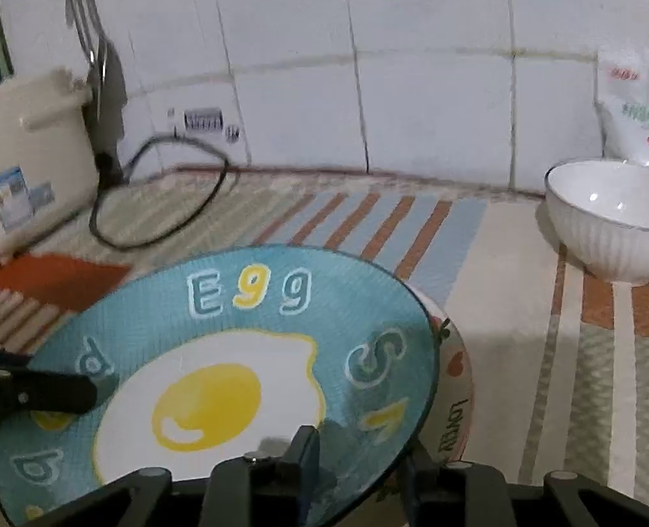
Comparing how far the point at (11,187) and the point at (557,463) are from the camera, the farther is the point at (11,187).
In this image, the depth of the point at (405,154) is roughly 47.7 cm.
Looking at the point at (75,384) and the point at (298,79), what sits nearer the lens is the point at (75,384).
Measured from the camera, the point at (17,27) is 62.3 cm away.
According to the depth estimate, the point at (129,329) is 23.1 cm from the camera.
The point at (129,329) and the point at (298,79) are 35.0 cm apart.
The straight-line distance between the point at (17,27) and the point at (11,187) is 38.0 cm.
